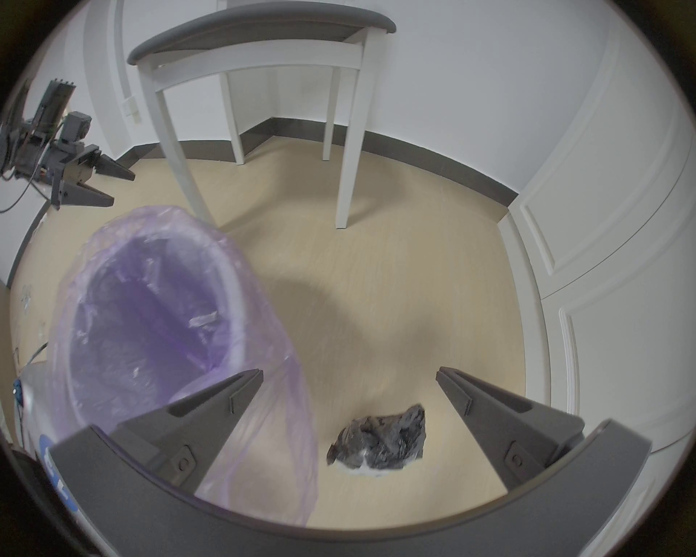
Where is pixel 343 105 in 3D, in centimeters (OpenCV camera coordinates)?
(-1.8, -68.8, 58.0)

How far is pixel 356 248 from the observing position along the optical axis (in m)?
0.458

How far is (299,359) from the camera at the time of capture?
0.320m

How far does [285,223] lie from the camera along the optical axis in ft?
1.533

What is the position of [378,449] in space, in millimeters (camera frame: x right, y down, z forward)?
(35, 198, 169)

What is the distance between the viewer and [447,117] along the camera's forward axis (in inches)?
20.51

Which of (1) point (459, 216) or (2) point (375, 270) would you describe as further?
(1) point (459, 216)

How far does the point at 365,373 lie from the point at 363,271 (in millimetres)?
218

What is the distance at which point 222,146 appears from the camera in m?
0.528

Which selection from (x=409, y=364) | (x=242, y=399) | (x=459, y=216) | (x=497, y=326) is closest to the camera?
(x=242, y=399)

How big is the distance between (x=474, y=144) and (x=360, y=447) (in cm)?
98.0

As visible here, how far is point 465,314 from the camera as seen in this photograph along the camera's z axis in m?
0.413

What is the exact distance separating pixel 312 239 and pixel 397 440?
1.388 feet

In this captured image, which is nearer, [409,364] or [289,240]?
[409,364]

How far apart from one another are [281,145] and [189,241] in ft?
2.555

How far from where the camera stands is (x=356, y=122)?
25.7 cm

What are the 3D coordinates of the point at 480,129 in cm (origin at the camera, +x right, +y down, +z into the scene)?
(51.6, -58.1, 51.0)

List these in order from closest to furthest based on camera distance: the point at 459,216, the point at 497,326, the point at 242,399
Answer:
1. the point at 242,399
2. the point at 497,326
3. the point at 459,216

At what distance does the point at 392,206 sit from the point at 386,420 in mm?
552

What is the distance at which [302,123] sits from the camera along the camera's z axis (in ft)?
2.163

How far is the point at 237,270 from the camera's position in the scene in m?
0.133

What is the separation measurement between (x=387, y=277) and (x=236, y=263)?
343mm

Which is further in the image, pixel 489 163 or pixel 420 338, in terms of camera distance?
pixel 489 163
